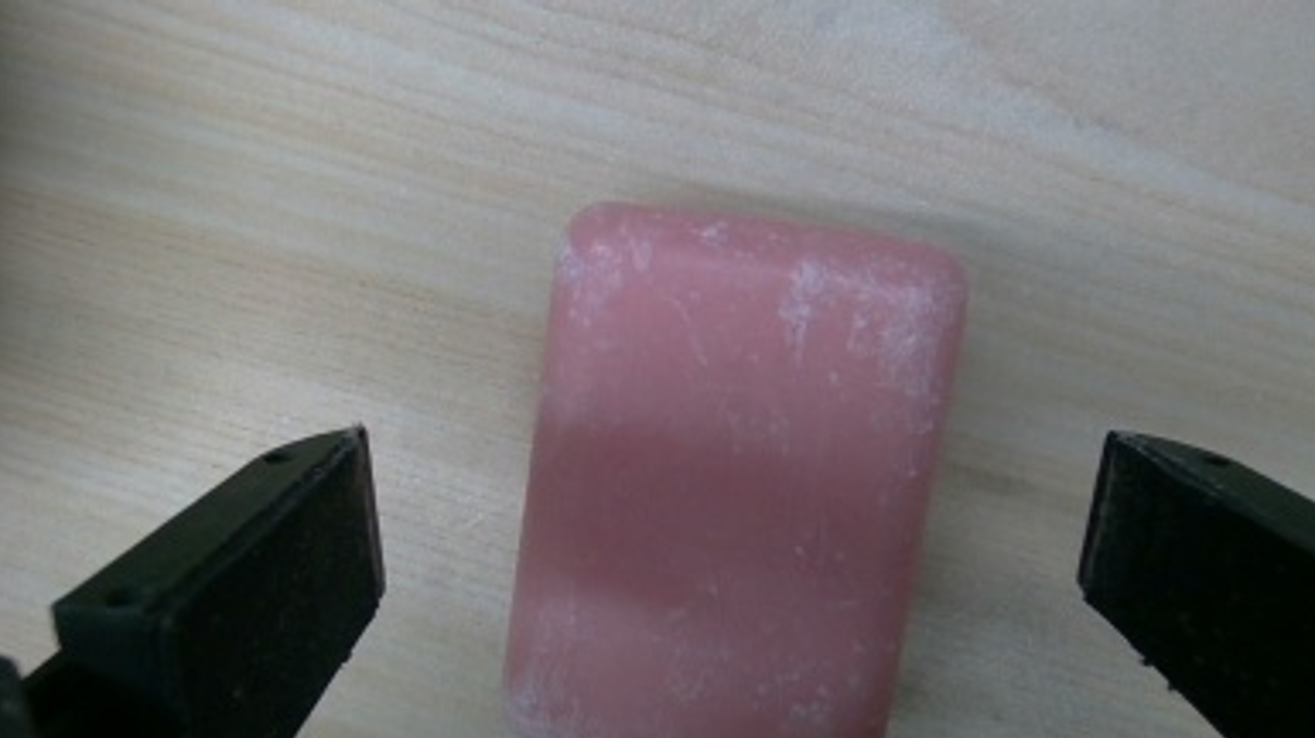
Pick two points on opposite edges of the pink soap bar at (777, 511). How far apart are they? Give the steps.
Actual span ≈ 4.9 cm
Endpoints: (534, 466), (917, 537)
Span in the image = √((917 - 534)² + (537 - 466)²) = 390 px
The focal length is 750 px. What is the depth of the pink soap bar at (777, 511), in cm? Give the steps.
Depth = focal length · actual span / span in the image = 750 · 4.9 / 390 = 9.4 cm
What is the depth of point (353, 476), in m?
0.08
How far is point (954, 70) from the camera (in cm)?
11.2
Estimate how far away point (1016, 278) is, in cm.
11.4
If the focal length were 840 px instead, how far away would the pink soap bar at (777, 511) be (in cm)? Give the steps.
Depth = focal length · actual span / span in the image = 840 · 4.9 / 390 = 10.6 cm
